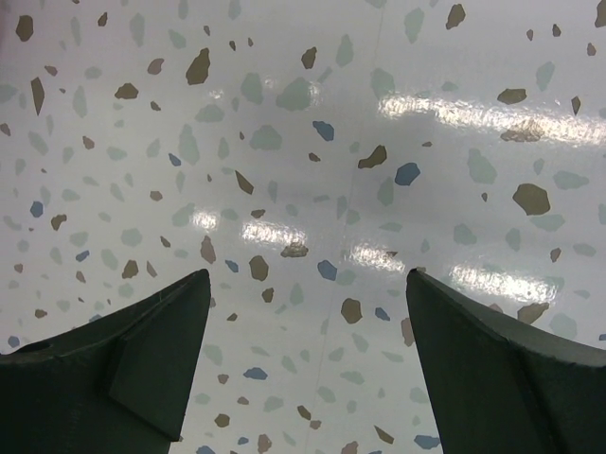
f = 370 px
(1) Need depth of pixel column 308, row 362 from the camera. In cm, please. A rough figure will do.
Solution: 27
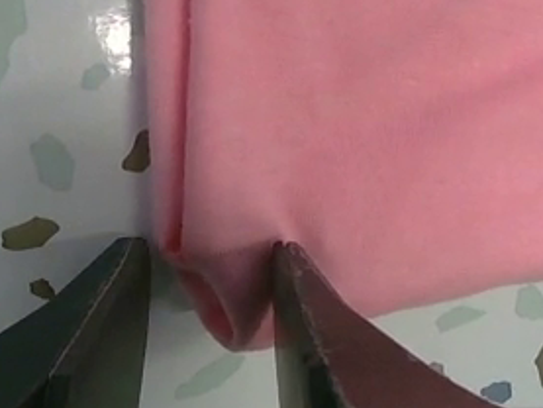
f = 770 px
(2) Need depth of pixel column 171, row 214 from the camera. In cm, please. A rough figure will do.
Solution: 15
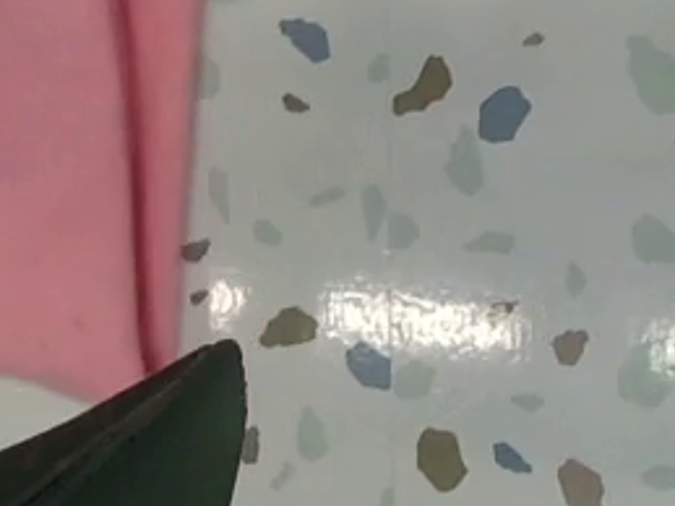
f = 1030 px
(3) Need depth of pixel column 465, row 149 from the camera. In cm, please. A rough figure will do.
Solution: 26
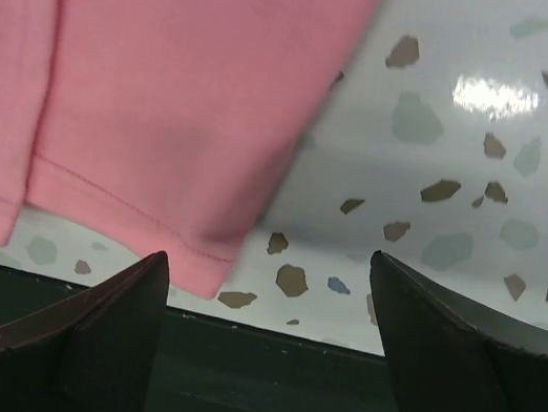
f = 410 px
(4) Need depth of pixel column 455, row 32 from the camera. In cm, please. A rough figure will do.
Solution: 12
